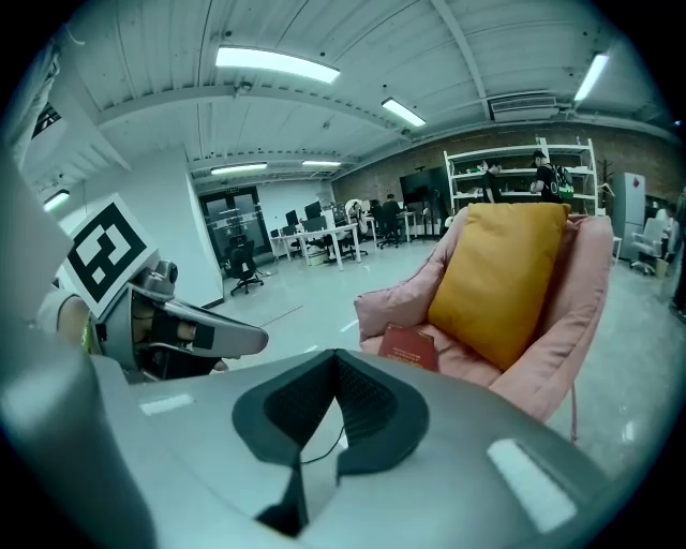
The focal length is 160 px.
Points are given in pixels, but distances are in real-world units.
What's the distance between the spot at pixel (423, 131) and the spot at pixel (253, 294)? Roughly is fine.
That's roughly 5.2 m.
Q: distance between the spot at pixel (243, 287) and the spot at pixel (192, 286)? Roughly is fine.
Best guess: 1.0 m.
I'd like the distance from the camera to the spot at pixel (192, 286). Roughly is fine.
The spot at pixel (192, 286) sits about 2.1 m away.
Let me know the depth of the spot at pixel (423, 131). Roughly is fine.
It's 3.0 m away.
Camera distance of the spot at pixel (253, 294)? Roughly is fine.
It's 2.5 m away.
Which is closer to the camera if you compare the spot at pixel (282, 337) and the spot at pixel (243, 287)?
The spot at pixel (282, 337), by the look of it.
